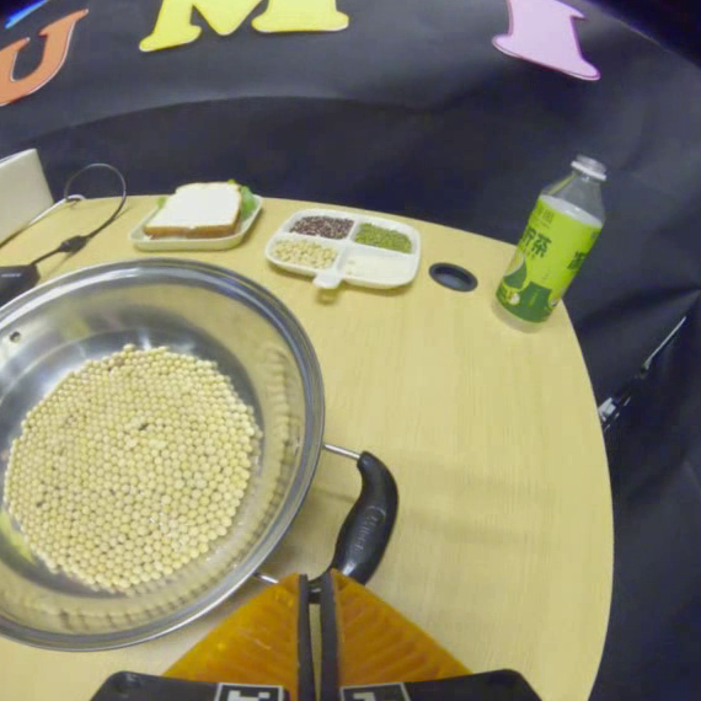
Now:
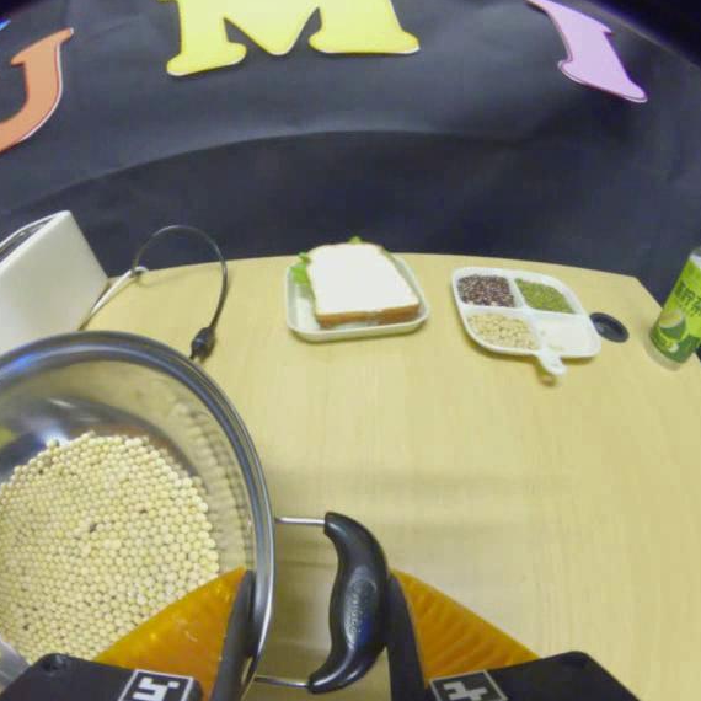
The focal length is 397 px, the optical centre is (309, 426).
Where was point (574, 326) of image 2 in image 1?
[398, 263]
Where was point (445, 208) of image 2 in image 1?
[350, 168]
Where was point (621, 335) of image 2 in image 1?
[467, 285]
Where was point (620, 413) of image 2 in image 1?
[397, 340]
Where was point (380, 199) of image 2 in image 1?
[288, 156]
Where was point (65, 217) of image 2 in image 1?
[30, 153]
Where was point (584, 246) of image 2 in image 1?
[505, 222]
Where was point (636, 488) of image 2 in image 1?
[363, 411]
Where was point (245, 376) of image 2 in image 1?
hidden
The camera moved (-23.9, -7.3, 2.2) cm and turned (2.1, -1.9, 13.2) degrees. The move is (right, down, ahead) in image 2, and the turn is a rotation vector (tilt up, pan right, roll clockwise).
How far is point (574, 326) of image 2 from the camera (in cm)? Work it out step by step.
In image 1: (398, 263)
Lens distortion: too large to triangulate
Depth ≈ 36.1 cm
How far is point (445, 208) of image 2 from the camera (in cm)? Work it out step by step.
In image 1: (350, 168)
Lens distortion: too large to triangulate
Depth ≈ 51.1 cm
